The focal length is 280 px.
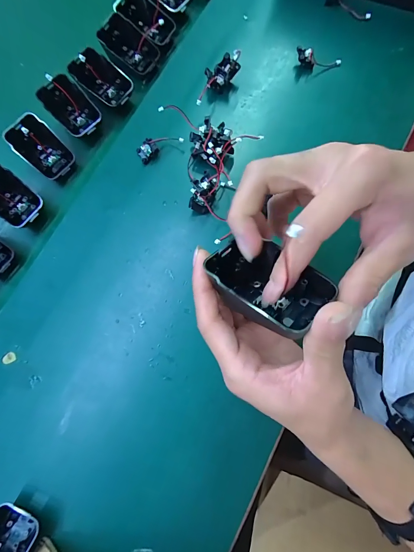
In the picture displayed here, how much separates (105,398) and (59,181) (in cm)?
25.3

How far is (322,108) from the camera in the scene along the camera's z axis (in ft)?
1.103

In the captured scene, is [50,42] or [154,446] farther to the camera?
[50,42]

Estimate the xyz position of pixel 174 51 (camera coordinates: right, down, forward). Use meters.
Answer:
(-0.044, -0.302, 0.380)

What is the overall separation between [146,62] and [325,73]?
0.226 meters

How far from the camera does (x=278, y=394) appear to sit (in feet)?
0.546

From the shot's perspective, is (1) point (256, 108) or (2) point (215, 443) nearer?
(2) point (215, 443)

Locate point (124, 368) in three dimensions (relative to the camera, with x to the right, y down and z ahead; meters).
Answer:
(-0.079, 0.089, 0.270)

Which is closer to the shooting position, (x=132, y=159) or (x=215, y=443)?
(x=215, y=443)

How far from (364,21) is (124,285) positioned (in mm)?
433

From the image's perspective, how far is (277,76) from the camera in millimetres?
344

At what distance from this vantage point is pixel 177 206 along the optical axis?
1.015 ft

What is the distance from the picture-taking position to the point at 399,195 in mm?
144

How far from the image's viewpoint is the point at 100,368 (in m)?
0.272

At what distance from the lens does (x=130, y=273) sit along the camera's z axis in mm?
293

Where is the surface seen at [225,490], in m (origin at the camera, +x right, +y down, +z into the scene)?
(0.017, 0.189, 0.248)

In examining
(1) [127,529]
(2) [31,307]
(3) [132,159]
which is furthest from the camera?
(3) [132,159]

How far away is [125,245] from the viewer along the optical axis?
302 millimetres

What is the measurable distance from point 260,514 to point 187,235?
0.274m

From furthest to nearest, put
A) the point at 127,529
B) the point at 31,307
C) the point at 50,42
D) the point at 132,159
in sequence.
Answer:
the point at 50,42, the point at 132,159, the point at 31,307, the point at 127,529

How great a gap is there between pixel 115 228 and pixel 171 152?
0.109m

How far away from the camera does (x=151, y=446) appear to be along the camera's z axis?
258 mm

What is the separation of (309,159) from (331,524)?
1.052 feet
